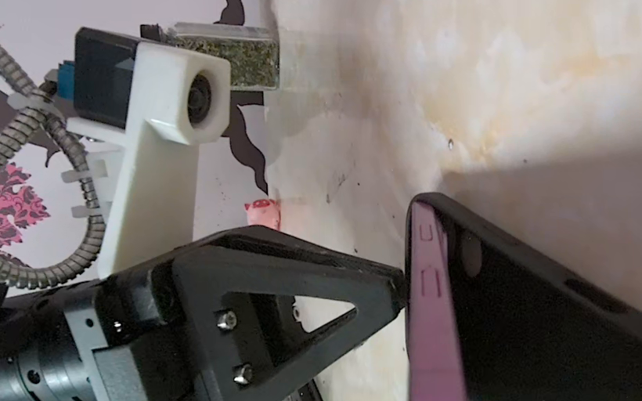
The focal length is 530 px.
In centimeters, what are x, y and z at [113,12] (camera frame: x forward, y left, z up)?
(61.9, 20.1, 17.4)

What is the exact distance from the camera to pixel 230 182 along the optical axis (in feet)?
2.259

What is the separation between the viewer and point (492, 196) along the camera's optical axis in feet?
0.523

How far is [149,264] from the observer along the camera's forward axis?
0.206 meters

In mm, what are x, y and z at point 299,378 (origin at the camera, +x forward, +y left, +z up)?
(206, 8, -65)

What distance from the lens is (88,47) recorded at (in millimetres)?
222

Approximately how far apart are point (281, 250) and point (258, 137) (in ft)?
1.509

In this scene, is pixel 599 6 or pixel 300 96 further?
pixel 300 96

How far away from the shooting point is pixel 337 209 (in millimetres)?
343

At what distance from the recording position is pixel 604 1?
0.110 metres

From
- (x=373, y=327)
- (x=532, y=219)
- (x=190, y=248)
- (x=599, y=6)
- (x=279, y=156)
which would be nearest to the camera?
(x=599, y=6)

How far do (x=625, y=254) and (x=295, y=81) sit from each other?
35.2 centimetres

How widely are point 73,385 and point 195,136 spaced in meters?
0.108

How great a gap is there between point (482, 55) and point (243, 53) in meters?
0.351

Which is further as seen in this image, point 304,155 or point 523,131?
point 304,155

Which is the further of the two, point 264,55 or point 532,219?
point 264,55

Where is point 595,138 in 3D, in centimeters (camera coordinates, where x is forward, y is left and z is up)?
(11.4, -6.3, 1.4)

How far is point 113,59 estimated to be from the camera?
0.218m

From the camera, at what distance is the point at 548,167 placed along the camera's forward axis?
0.131 m

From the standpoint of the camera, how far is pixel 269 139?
1.901 feet

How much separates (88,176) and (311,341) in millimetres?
109

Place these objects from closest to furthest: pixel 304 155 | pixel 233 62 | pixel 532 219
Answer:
pixel 532 219
pixel 304 155
pixel 233 62

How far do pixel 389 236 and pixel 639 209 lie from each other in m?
0.157
